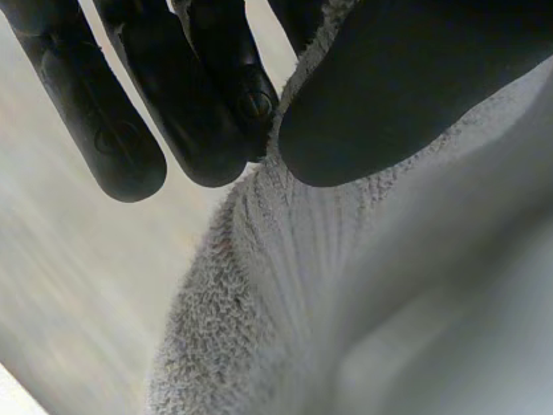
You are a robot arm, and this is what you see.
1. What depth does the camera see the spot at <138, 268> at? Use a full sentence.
The distance from the camera to the spot at <138, 268> is 63.2 cm.
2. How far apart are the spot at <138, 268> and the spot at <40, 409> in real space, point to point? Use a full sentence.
The spot at <138, 268> and the spot at <40, 409> sit about 19.8 cm from each other.
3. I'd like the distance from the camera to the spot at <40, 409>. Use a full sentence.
Looking through the camera, the spot at <40, 409> is about 61.2 cm away.
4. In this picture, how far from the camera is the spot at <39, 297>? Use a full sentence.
From the lens, the spot at <39, 297> is about 61.6 cm away.
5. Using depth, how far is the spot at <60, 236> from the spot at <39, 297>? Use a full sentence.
In the real scene, the spot at <60, 236> and the spot at <39, 297> are separated by 7.8 cm, point to point.
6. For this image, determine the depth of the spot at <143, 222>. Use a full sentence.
The camera sees the spot at <143, 222> at a depth of 62.5 cm.
